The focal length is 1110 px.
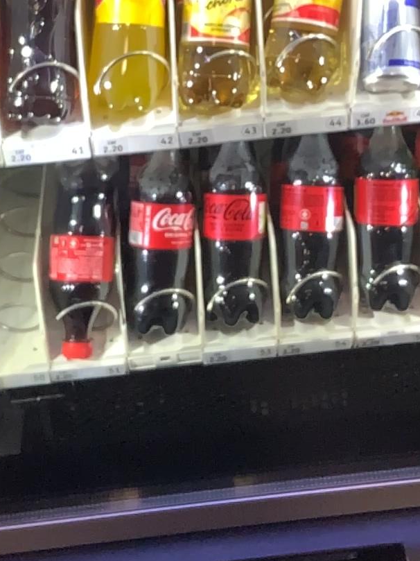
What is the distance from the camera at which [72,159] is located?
106 centimetres

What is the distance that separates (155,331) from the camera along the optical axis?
1212 mm

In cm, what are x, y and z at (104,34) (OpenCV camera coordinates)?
(-9, -21, 96)

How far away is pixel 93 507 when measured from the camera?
1.05 m

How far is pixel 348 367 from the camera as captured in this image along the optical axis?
1219 mm

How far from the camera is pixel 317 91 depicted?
1020 millimetres

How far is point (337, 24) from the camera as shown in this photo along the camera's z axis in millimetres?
1002

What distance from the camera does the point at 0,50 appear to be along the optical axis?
999 mm

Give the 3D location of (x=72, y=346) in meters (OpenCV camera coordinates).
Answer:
(-0.14, 0.07, 1.15)

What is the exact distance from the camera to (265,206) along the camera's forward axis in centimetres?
116

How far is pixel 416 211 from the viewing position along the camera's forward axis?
1132mm
